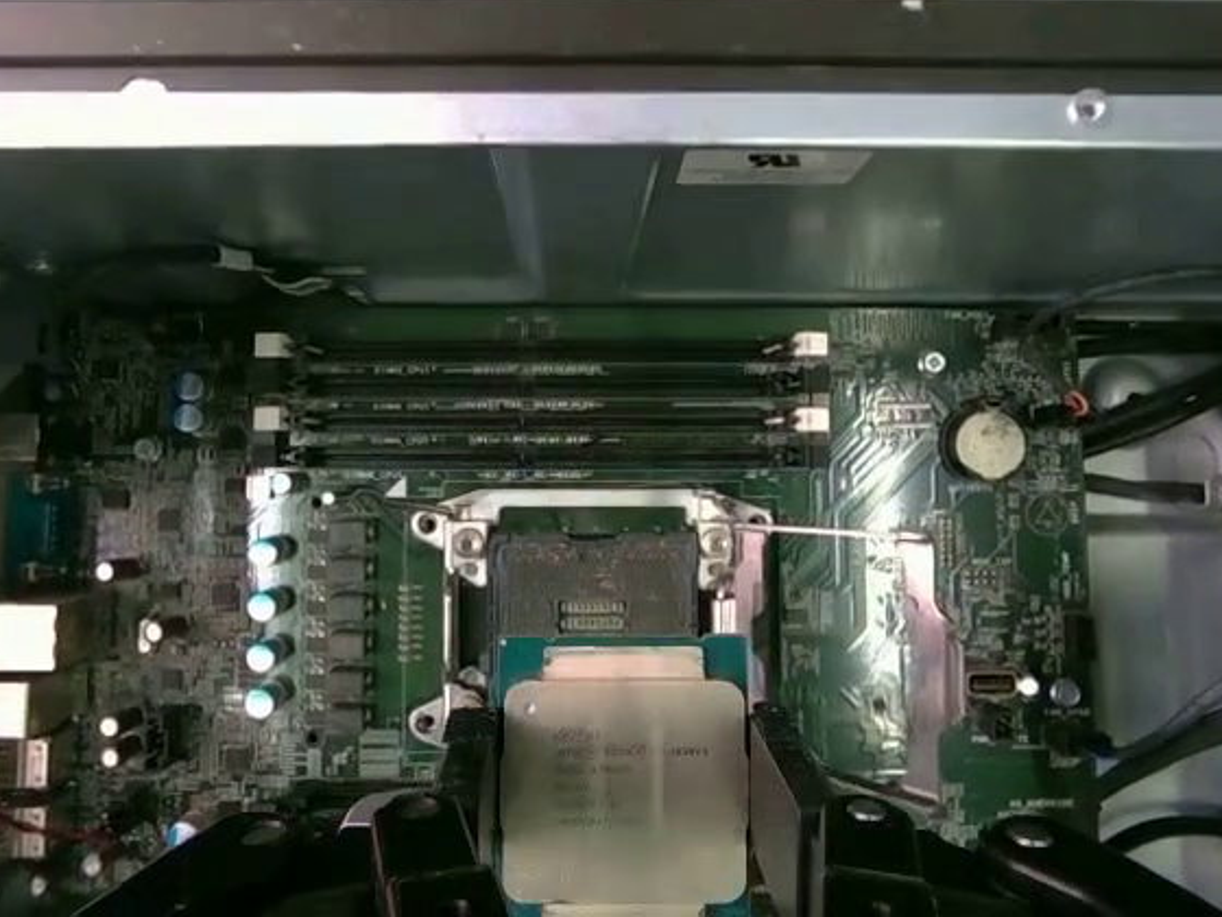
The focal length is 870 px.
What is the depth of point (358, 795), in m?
0.243
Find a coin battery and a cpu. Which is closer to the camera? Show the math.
Coin battery: at (987, 442), depth ~ 24.5 cm
Cpu: at (620, 773), depth ~ 15.0 cm
Compare the depths: 15.0 < 24.5
Closer to the camera: cpu
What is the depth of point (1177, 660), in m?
0.260
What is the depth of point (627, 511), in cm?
24.7
